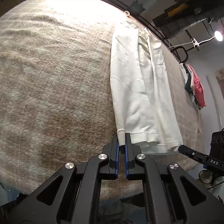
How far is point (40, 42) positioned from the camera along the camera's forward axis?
0.122 m

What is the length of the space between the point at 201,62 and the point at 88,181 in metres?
1.835

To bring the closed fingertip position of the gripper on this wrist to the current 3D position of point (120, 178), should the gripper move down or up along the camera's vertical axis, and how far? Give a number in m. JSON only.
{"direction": "down", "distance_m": 0.072}

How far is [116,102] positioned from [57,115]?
84mm

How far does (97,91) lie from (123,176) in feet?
0.472

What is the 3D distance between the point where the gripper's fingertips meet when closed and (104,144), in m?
0.031

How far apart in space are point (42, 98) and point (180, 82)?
0.522 meters

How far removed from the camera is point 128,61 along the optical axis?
210mm

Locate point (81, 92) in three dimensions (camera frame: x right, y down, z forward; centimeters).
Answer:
(-4.4, -2.8, 14.7)

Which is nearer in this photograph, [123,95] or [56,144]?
[56,144]

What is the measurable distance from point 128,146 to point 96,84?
0.358 feet

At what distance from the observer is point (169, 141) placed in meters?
0.182

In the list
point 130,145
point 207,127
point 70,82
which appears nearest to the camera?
point 130,145

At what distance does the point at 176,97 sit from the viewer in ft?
1.081

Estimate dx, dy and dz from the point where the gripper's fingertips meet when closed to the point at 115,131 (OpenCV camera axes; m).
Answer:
(-0.005, -0.003, 0.031)

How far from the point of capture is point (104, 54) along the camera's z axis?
0.189 metres

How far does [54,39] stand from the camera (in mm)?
137

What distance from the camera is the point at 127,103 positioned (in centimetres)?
16.5

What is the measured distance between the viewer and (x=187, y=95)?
1.431 feet

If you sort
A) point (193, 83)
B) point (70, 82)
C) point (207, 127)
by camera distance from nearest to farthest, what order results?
point (70, 82) < point (193, 83) < point (207, 127)

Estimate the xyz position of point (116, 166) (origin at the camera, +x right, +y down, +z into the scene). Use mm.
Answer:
(3, 42, 73)

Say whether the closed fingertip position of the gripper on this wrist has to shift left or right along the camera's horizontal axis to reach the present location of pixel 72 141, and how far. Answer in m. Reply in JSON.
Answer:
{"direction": "left", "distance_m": 0.061}

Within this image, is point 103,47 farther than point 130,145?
Yes

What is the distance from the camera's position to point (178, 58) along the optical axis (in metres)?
1.070

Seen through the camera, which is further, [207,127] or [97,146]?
[207,127]

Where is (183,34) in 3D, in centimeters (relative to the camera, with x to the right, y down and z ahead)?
(103.8, -116.3, 99.3)

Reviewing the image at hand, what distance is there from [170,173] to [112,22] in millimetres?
380
